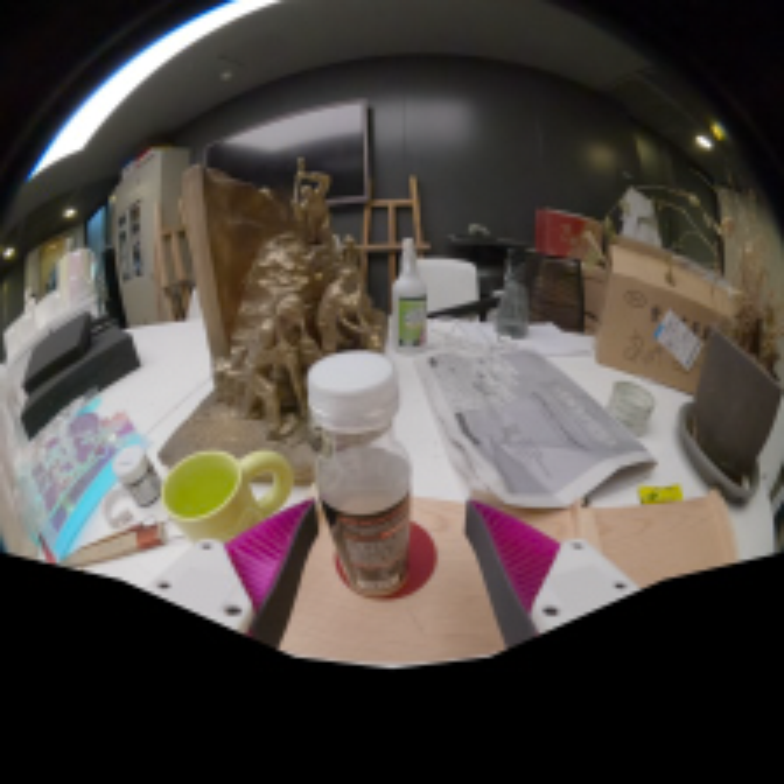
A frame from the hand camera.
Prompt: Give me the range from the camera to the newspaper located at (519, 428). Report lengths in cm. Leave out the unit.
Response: 38.5

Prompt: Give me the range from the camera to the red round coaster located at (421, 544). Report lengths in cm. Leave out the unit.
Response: 25.4

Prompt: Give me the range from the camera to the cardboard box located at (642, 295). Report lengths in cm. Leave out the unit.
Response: 45.2

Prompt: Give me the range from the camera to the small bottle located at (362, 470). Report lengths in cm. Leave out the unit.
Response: 13.2

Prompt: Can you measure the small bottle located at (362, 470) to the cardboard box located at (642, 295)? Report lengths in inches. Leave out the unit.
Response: 26.2

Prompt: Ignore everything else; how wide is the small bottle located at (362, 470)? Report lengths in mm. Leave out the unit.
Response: 46

